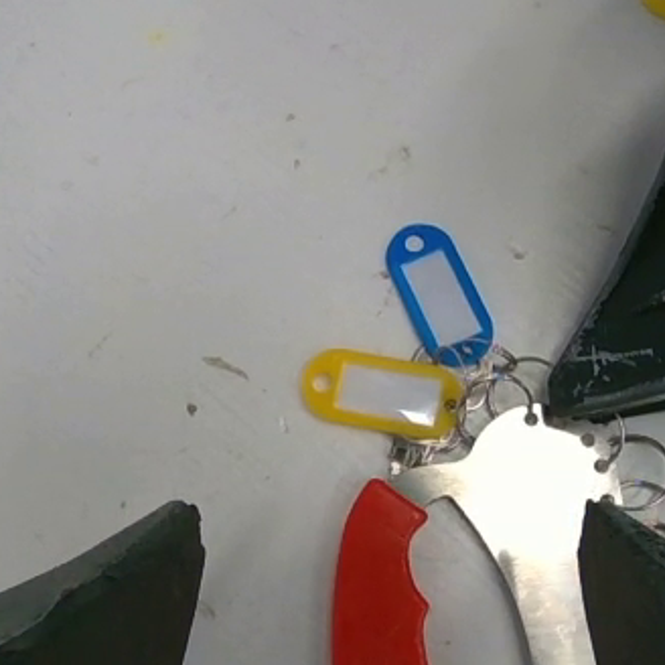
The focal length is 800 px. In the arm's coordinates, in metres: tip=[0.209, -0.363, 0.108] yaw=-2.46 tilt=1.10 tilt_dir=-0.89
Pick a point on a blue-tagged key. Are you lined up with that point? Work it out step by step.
Blue-tagged key: at (424, 266)
Going straight down, the gripper lands at: (393, 546)
Gap right in the picture ≈ 0.009 m
Gap up in the picture ≈ 0.087 m
Picture right, in the arm's axes = (cos(yaw), sin(yaw)) = (cos(-2.46), sin(-2.46)) = (-0.777, -0.630)
Picture up, in the arm's axes = (-sin(yaw), cos(yaw)) = (0.630, -0.777)
Move = gap right × picture right + gap up × picture up = 0.009 × (-0.777, -0.630) + 0.087 × (0.630, -0.777) = (0.048, -0.073) m
Goal = tip + move = (0.209, -0.363) + (0.048, -0.073) = (0.257, -0.436) m
Distance to move = √(0.048² + (-0.073)²) = 0.087 m
Lined up (within 0.02 m)? 0.087 ≥ 0.02, so no
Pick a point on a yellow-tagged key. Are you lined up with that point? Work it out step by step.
Yellow-tagged key: at (353, 388)
Going straight down, the gripper lands at: (393, 546)
Gap right in the picture ≈ -0.013 m
Gap up in the picture ≈ 0.048 m
Picture right, in the arm's axes = (cos(yaw), sin(yaw)) = (cos(-2.46), sin(-2.46)) = (-0.777, -0.630)
Picture up, in the arm's axes = (-sin(yaw), cos(yaw)) = (0.630, -0.777)
Move = gap right × picture right + gap up × picture up = -0.013 × (-0.777, -0.630) + 0.048 × (0.630, -0.777) = (0.040, -0.029) m
Goal = tip + move = (0.209, -0.363) + (0.040, -0.029) = (0.249, -0.392) m
Distance to move = √(0.040² + (-0.029)²) = 0.049 m
Lined up (within 0.02 m)? 0.049 ≥ 0.02, so no
